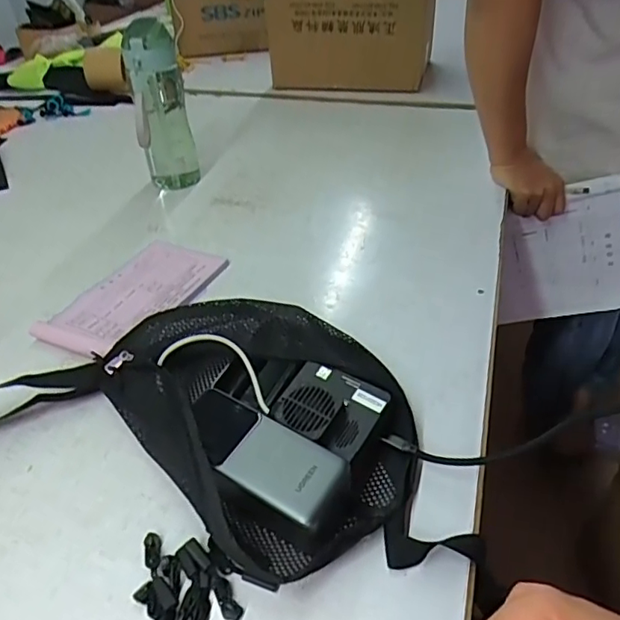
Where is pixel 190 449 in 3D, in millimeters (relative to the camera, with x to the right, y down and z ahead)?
(-81, 94, 367)

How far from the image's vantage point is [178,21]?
3.941ft

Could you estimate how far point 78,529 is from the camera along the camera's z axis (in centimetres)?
38.9

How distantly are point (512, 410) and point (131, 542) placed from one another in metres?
1.002

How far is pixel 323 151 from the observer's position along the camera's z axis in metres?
1.068

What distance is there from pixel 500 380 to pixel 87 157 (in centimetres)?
86.8

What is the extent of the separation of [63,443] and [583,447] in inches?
49.06

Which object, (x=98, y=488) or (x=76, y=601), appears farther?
(x=98, y=488)

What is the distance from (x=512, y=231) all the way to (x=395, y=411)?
516mm

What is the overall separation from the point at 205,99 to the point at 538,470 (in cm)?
97.0

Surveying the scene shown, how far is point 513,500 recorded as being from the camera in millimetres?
1066

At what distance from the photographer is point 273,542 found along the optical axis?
37.3 centimetres

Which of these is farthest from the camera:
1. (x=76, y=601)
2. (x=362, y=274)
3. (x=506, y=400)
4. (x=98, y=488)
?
(x=506, y=400)

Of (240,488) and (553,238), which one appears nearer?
(240,488)

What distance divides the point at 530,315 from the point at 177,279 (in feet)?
1.942

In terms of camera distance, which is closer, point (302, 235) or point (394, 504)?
point (394, 504)

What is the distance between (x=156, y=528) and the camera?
384 millimetres

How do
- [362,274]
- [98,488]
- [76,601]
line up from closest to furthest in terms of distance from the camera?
[76,601] < [98,488] < [362,274]

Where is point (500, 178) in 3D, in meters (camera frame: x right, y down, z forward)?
(0.263, -0.182, 0.754)

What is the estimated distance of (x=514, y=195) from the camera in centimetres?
75.5

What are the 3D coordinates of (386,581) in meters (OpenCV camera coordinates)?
(0.049, 0.175, 0.352)

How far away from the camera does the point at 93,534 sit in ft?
1.263

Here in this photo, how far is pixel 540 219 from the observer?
2.544 feet
